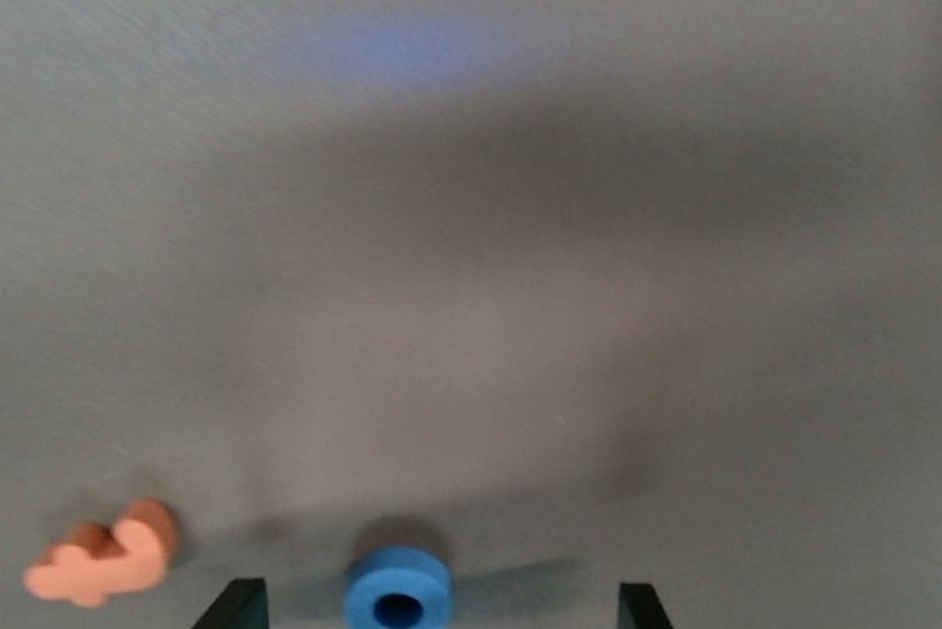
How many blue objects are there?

There is one blue object.

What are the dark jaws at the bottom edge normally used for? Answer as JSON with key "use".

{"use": "gripping and holding objects"}

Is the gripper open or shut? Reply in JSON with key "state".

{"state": "open"}

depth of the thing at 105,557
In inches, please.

5.8

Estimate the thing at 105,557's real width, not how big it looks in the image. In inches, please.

0.6

